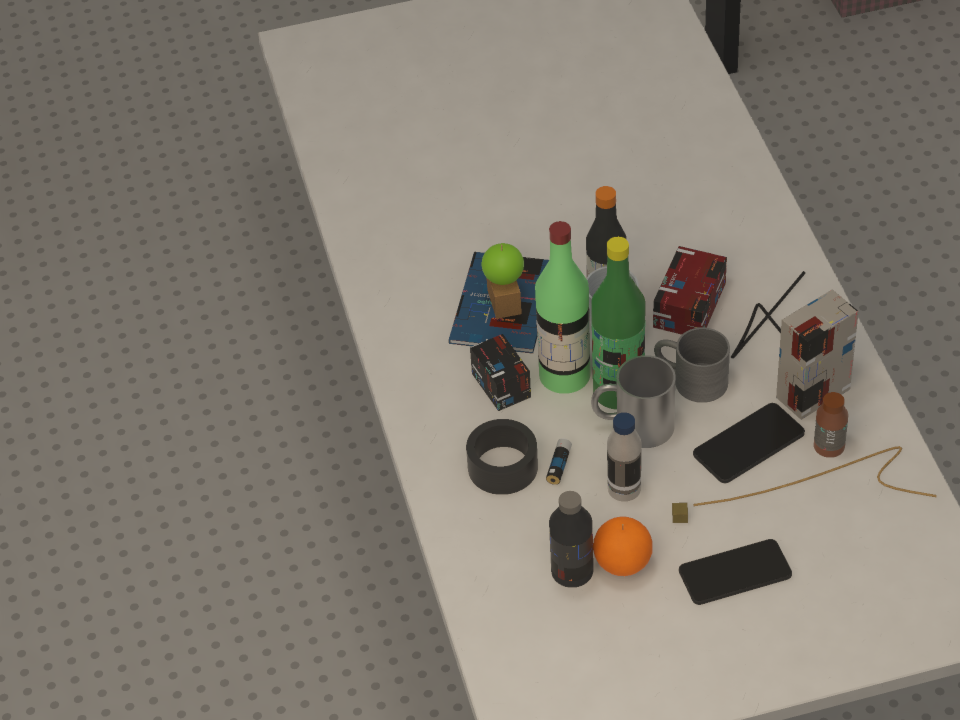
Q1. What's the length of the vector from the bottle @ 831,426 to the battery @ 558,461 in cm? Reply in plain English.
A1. That's roughly 39 centimeters.

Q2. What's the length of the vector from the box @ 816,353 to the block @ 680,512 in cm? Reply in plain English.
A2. That's roughly 30 centimeters.

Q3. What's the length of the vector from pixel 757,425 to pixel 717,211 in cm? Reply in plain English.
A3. That's roughly 45 centimeters.

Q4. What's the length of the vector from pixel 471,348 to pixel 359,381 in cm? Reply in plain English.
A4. That's roughly 88 centimeters.

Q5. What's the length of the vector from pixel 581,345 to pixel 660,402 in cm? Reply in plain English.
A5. That's roughly 16 centimeters.

